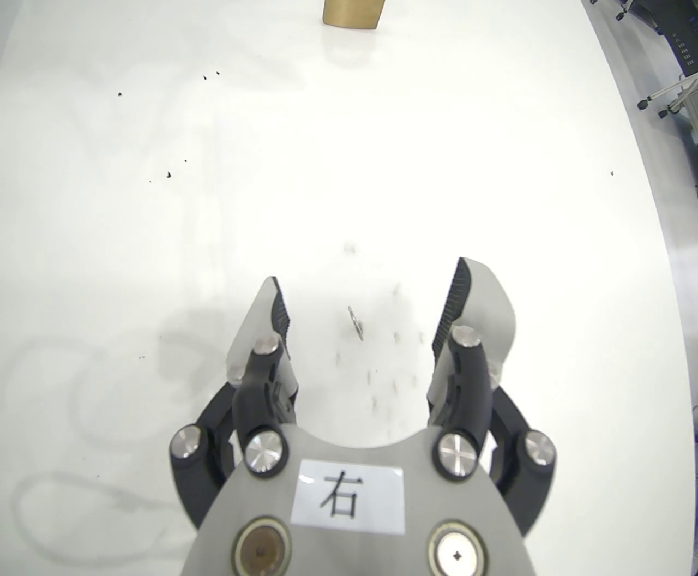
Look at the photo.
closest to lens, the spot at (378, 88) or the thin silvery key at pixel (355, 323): The thin silvery key at pixel (355, 323)
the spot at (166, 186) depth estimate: 15 centimetres
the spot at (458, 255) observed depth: 18 centimetres
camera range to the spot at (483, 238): 18 centimetres
